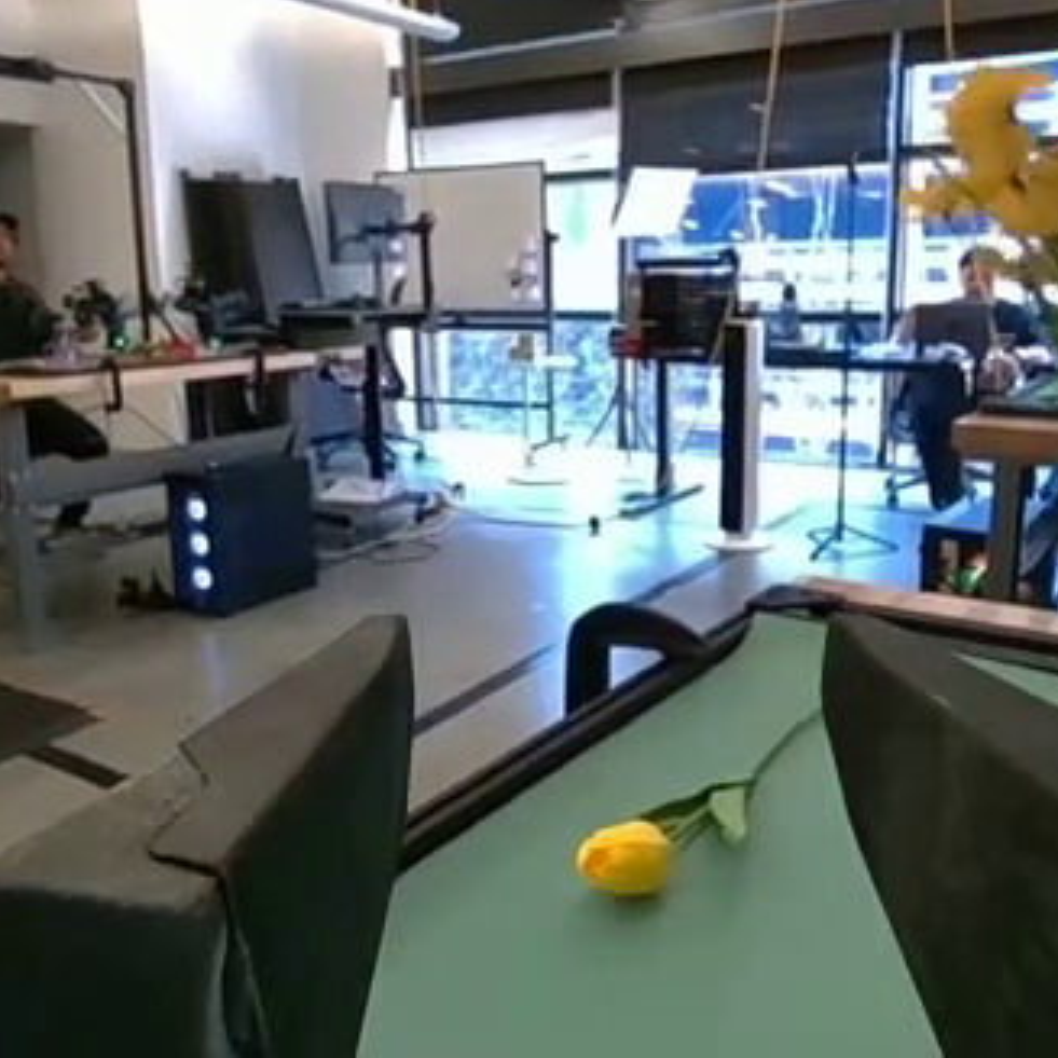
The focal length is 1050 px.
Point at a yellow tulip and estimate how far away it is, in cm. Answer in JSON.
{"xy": [622, 859], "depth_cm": 45.7}
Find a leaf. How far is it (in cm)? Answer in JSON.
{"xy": [729, 797], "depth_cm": 53.3}
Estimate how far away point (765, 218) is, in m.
4.179
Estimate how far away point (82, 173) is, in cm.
407.4
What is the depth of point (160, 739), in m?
2.502
